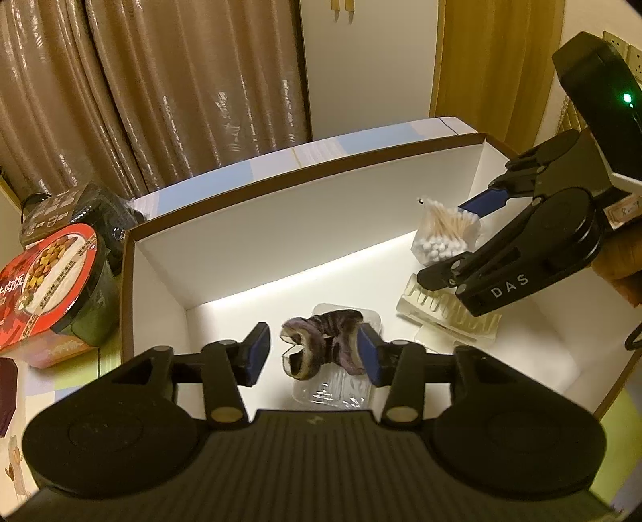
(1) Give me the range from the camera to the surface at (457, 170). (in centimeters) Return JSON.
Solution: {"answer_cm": 27.1}
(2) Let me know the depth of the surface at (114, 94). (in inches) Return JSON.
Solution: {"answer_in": 33.6}
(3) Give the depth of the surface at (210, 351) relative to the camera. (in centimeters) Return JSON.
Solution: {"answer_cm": 9.4}
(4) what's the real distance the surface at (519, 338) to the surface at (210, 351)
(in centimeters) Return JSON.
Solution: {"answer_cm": 27.3}
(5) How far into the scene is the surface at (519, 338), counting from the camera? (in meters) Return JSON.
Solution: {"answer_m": 0.230}
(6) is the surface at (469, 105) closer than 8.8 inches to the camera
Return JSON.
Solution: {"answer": false}
